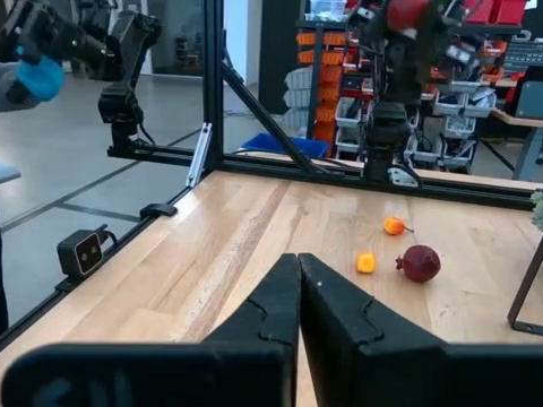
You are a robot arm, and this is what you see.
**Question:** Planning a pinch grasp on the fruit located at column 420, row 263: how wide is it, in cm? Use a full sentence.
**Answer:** The fruit located at column 420, row 263 is approximately 4.5 cm in width.

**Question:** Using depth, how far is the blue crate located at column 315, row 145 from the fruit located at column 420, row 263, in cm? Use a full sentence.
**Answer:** The fruit located at column 420, row 263 lies at a distance from the blue crate located at column 315, row 145 of about 220.9 cm.

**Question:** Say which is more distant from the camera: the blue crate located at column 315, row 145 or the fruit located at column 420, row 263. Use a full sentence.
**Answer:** When the blue crate located at column 315, row 145 and the fruit located at column 420, row 263 are compared by camera distance, the farther is the blue crate.

